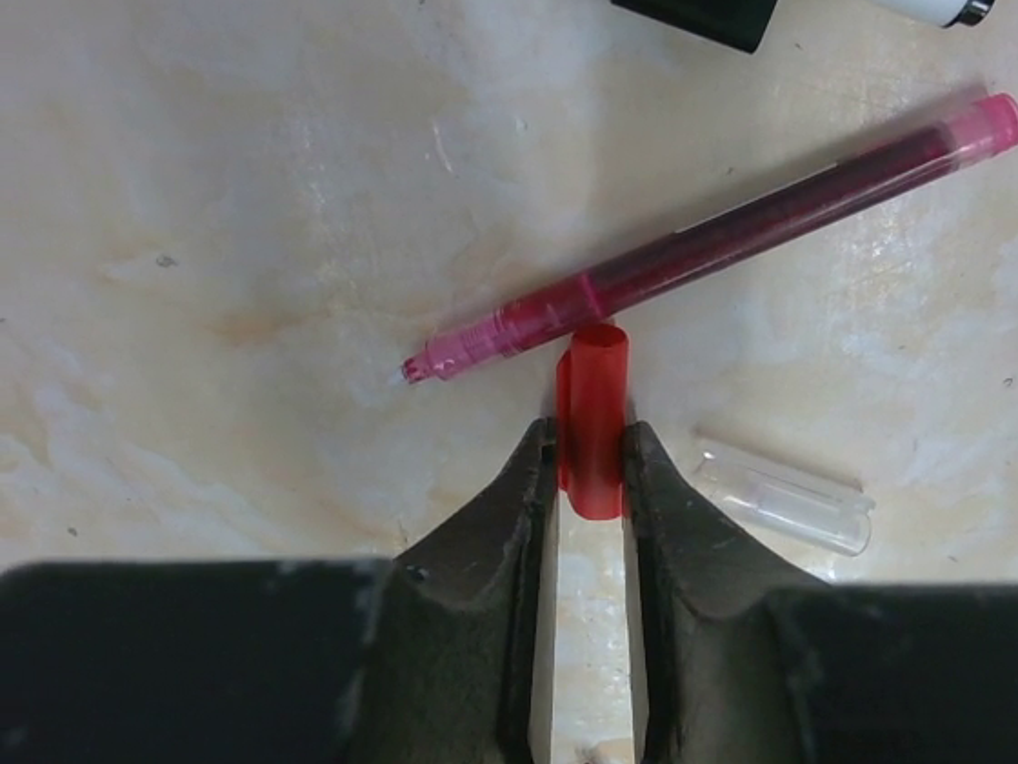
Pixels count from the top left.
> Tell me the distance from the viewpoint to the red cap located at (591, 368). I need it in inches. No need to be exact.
Around 5 in.
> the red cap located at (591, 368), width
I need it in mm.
Around 13 mm.
